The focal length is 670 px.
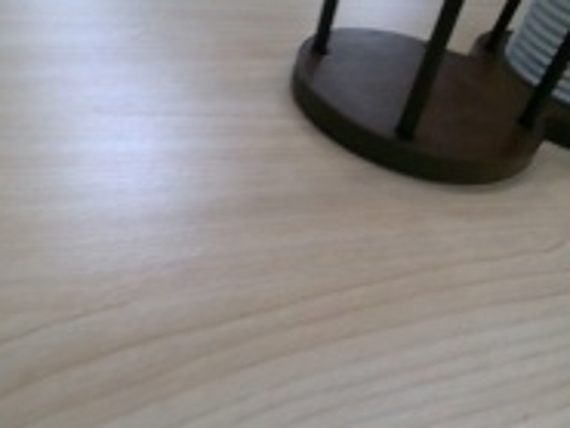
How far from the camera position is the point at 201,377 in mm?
162

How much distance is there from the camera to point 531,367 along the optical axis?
195 mm

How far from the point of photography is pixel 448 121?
0.273 m

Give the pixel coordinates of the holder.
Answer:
[408, 100]

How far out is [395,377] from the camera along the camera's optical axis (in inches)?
7.04

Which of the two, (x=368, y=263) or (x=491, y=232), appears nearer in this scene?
(x=368, y=263)

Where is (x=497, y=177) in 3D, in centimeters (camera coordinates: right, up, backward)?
(8.1, 1.4, -26.7)

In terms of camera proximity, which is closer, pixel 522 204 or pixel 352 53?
pixel 522 204

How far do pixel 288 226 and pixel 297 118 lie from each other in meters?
0.069

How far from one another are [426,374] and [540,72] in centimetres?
19.2

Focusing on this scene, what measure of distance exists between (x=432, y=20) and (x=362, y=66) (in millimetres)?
125

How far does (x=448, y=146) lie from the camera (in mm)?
259

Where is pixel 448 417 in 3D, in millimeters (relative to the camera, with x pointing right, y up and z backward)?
(41, -52, -173)

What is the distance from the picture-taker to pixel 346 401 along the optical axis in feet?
0.551

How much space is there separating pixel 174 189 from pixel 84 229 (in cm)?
3.6

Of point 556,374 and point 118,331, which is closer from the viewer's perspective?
point 118,331

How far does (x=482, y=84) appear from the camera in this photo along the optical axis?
309 mm

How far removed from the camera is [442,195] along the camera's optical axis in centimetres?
25.3
